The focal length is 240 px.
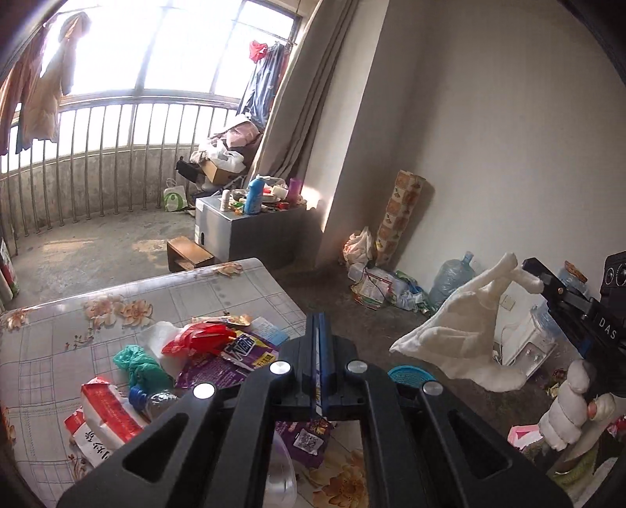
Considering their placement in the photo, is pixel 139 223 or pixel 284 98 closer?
pixel 284 98

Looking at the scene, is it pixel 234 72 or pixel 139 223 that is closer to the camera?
pixel 139 223

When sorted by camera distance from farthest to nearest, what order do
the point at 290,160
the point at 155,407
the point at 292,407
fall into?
1. the point at 290,160
2. the point at 155,407
3. the point at 292,407

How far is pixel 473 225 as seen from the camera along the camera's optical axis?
4.468 feet

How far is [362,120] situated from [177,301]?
4.352ft

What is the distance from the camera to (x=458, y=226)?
144.9cm

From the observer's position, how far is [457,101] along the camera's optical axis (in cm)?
119.5

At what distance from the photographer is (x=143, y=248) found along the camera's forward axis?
1.326m

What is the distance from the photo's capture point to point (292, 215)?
138.7 cm

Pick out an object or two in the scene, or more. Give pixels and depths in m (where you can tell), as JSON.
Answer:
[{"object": "grey cabinet", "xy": [235, 231], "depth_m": 1.066}, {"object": "white cloth", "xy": [462, 340]}, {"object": "purple packet", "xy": [229, 367], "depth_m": 0.261}, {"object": "green bag", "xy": [137, 362], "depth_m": 0.245}, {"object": "white appliance", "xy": [524, 344]}, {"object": "water jug", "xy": [450, 281]}]

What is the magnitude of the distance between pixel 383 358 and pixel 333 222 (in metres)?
0.886

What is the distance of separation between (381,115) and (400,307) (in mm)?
1252

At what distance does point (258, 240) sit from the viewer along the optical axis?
4.021 ft

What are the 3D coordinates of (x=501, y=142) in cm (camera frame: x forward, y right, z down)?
(107.3, 124.3, -79.8)

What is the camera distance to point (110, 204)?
1.550m

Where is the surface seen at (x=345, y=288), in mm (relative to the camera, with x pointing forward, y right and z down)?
(1519, 207, 157)

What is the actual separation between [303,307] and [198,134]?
6.095 feet

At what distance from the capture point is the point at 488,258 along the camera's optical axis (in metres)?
1.327
